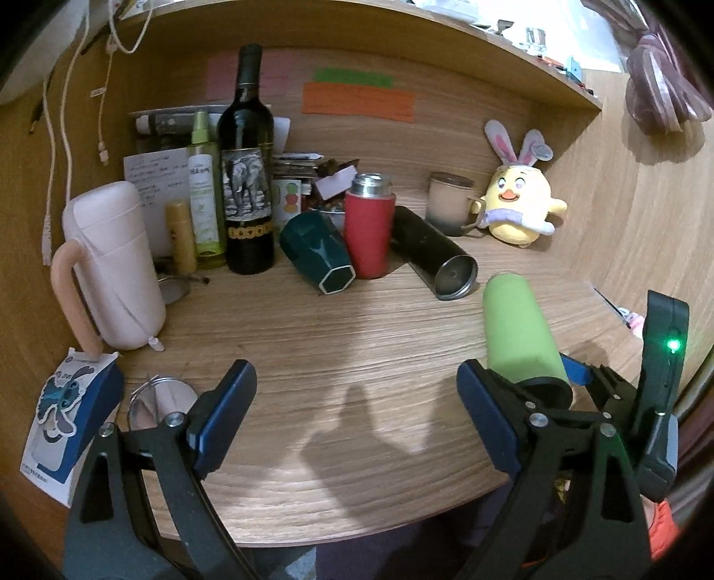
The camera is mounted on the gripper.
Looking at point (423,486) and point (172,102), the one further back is point (172,102).
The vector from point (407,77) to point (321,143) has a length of 0.214 m.
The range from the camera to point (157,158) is 0.247 m.
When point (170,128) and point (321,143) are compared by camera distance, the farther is point (321,143).
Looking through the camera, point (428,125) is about 0.462 m away.
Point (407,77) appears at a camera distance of 0.398 m.
